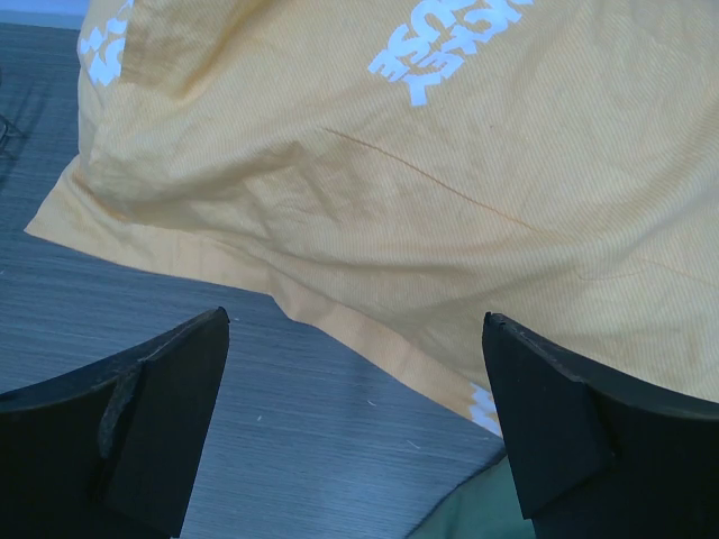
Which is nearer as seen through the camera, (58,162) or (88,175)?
(88,175)

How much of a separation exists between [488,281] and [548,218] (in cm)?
5.0

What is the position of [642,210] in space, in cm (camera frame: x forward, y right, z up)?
(24.7, 15.9, 3.3)

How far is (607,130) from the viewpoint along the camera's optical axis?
0.253 m

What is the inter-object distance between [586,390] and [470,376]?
258 mm

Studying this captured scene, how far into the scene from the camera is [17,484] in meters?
0.060

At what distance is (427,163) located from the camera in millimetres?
266

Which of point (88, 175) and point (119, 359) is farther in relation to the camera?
point (88, 175)

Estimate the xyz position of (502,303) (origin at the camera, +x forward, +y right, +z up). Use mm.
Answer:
(277, 89, -22)

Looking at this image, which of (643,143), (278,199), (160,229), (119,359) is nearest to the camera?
(119,359)

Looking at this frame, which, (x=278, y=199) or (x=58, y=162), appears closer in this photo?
(x=278, y=199)

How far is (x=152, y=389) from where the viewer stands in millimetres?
95

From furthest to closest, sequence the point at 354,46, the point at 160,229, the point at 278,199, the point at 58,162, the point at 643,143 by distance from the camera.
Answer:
the point at 58,162 > the point at 160,229 > the point at 278,199 > the point at 354,46 > the point at 643,143

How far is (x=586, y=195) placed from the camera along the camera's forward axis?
0.823 feet

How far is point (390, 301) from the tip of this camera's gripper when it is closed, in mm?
161

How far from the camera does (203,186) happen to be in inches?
12.09

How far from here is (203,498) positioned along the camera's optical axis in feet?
1.156

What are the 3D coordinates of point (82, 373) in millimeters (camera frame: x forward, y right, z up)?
(89, -57, -21)

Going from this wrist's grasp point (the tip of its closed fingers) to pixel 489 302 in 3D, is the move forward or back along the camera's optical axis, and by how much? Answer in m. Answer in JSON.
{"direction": "forward", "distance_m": 0.130}

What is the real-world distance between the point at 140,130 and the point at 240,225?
9.5 cm

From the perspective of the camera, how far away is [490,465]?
35.0 cm

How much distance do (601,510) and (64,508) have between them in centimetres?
9.1

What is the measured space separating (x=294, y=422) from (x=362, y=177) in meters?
0.215

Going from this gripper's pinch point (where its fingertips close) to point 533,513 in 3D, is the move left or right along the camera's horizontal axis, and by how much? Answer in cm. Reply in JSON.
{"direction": "right", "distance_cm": 4.5}

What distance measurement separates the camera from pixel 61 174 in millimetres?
466

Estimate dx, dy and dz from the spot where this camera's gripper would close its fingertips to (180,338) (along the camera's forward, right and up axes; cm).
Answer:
(-3.8, -4.3, 0.0)

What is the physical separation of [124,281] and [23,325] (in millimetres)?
101
